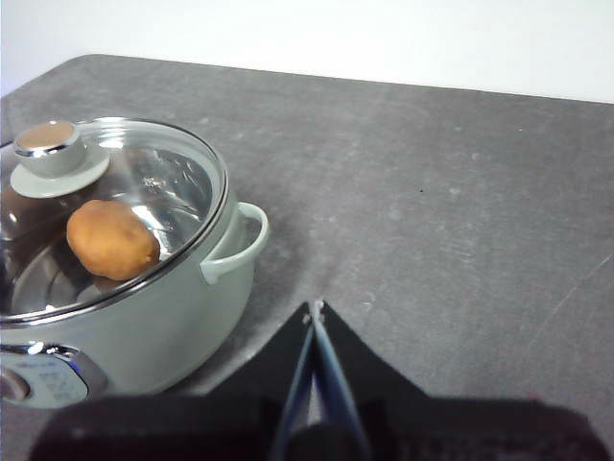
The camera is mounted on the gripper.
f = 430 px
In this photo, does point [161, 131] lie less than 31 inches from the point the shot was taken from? Yes.
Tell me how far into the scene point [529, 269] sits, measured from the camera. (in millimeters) About 442 millimeters.
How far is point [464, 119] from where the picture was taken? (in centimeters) About 65.8 centimeters.
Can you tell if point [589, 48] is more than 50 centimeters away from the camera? Yes.
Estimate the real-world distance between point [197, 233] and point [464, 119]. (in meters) About 0.496 meters.
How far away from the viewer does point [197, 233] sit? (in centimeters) About 31.2 centimeters.
